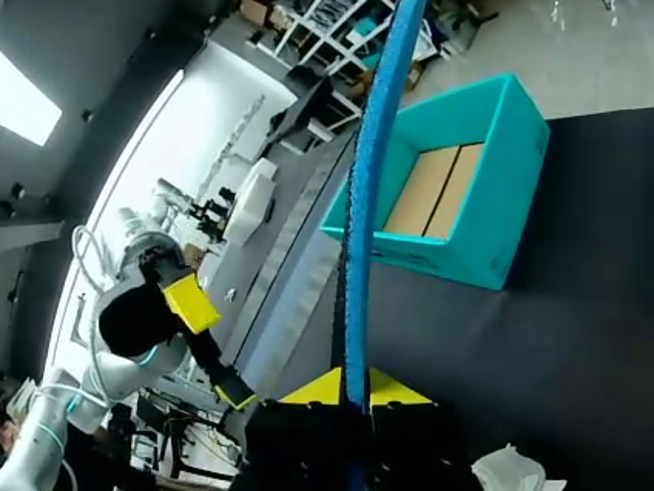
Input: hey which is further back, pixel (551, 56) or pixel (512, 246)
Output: pixel (551, 56)
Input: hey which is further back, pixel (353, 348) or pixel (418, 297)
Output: pixel (418, 297)
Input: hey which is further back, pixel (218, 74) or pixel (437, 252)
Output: pixel (218, 74)
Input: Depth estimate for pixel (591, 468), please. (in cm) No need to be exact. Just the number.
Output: 18
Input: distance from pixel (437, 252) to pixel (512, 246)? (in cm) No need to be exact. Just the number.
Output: 12
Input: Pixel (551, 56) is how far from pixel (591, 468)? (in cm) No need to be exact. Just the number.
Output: 238
